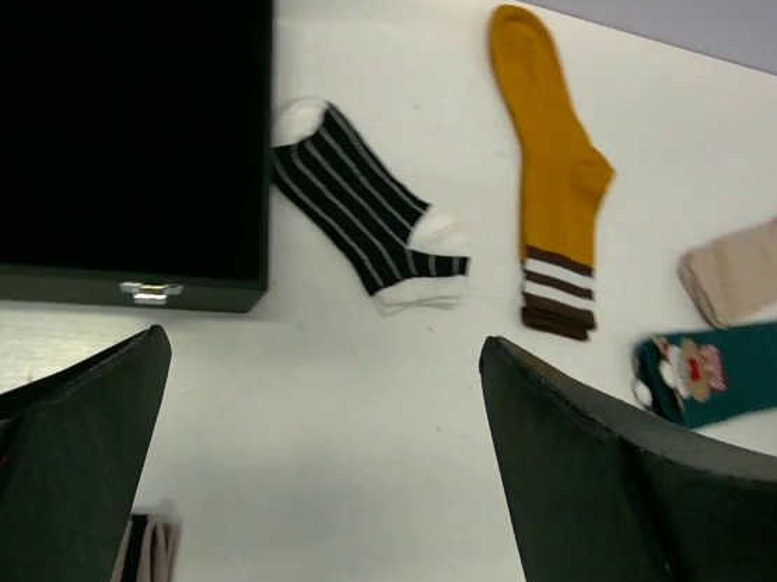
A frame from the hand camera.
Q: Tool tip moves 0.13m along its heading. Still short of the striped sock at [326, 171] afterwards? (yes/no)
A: yes
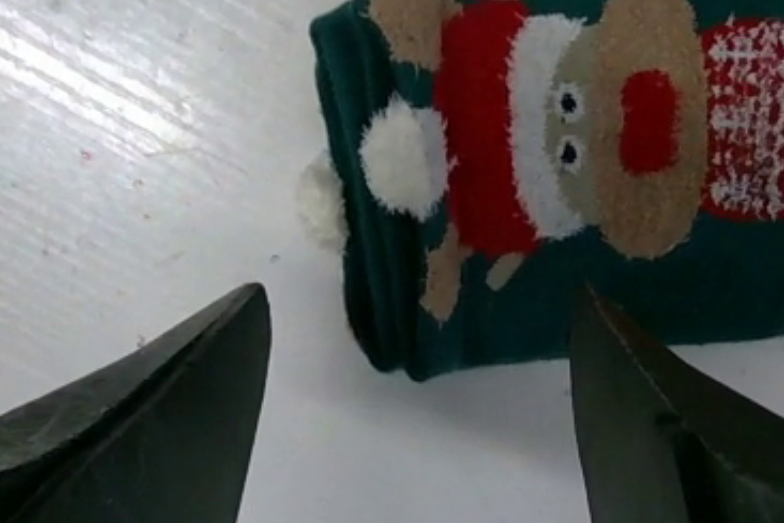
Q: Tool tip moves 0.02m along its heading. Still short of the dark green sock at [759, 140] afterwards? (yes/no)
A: yes
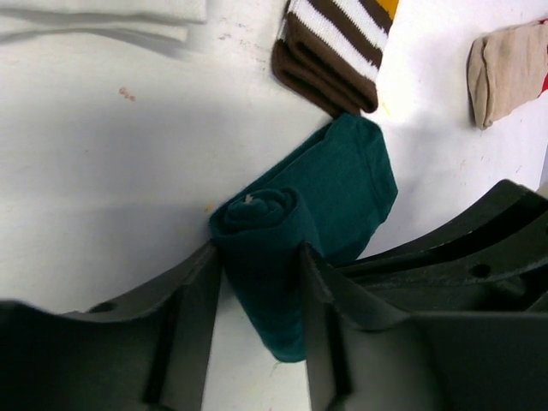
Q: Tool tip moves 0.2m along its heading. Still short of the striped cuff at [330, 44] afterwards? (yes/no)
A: no
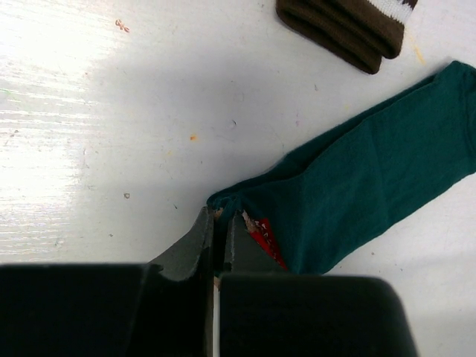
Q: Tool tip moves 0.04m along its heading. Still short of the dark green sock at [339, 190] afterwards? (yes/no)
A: no
